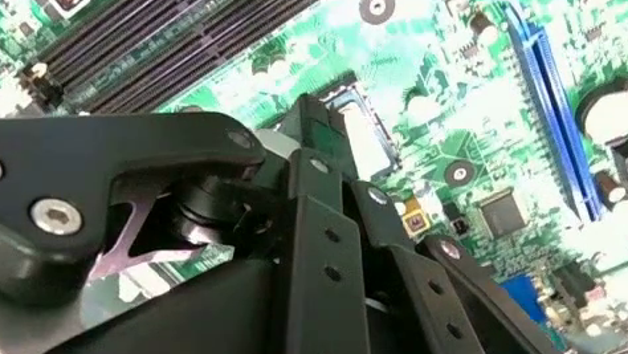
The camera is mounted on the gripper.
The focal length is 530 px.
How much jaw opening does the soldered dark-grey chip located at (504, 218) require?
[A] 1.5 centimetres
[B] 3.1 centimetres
[A] 1.5 centimetres
